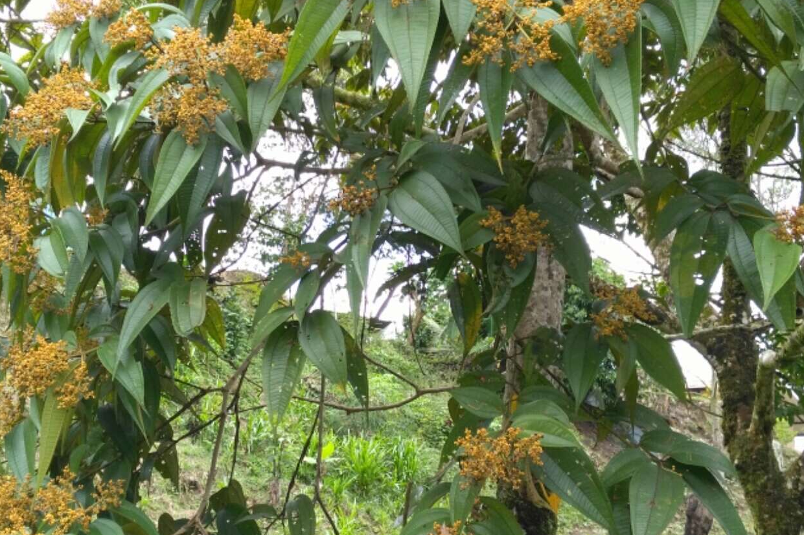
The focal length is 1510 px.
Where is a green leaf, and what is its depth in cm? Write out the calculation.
Position in the image: (624, 88)
Endpoints: (634, 162), (639, 19)
Span in the image = √((639 − 634)² + (162 − 19)²) = 143 px
Physical span ≈ 23.7 cm
Depth = focal length × physical span ÷ span in the image = 1510 × 23.7 ÷ 143 = 250.3 cm
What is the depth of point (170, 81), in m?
2.789
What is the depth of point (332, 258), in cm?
287.1
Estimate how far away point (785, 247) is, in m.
2.616
